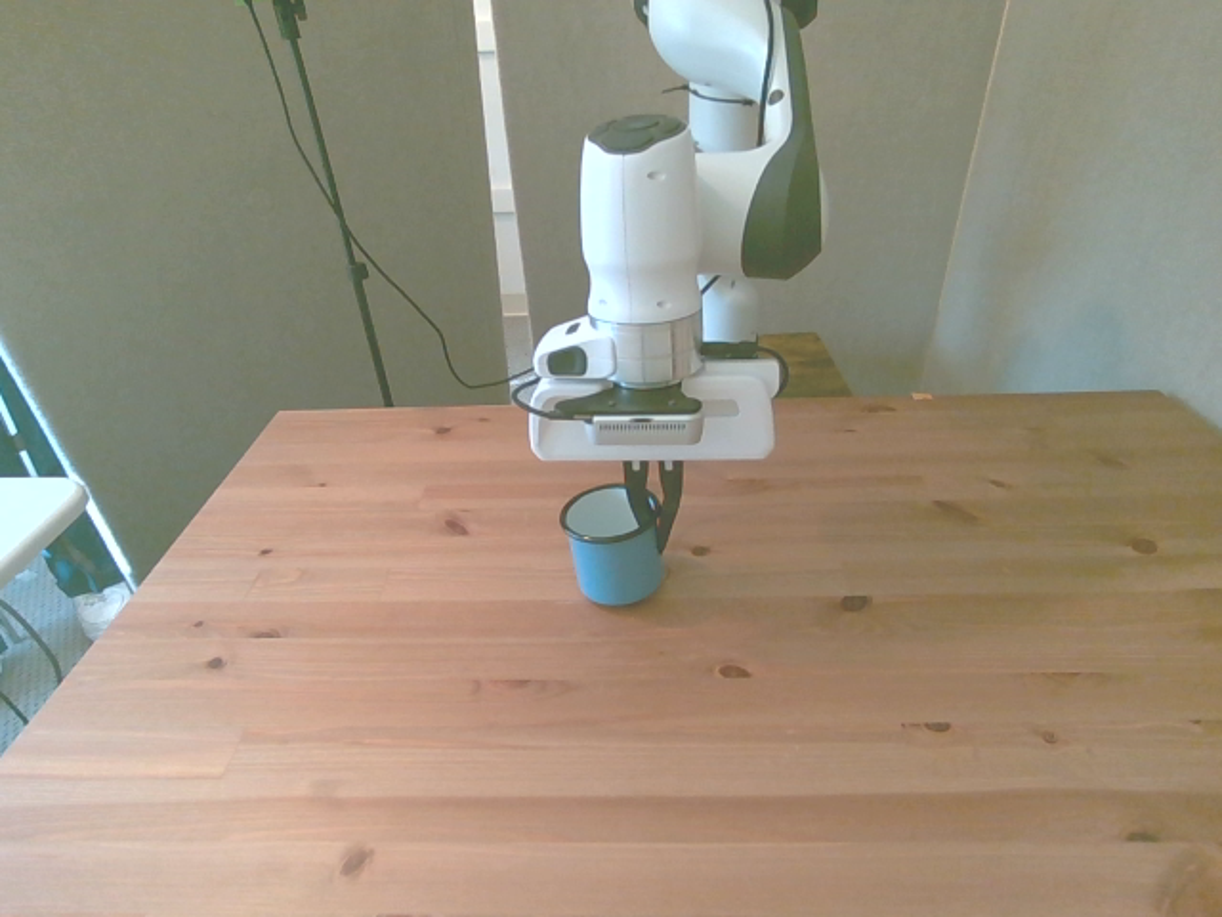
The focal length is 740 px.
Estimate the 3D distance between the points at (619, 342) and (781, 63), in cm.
27.8
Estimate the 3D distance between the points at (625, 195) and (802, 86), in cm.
21.5
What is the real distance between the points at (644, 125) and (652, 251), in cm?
8.1
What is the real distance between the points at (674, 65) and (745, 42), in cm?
8.9
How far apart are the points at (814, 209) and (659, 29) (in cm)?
25.9
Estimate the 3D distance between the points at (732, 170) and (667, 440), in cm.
20.9
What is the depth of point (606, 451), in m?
0.606
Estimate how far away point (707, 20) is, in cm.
63.3
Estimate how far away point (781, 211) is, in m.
0.539
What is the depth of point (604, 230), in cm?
50.3
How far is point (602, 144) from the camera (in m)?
0.488
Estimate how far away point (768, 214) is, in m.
0.543
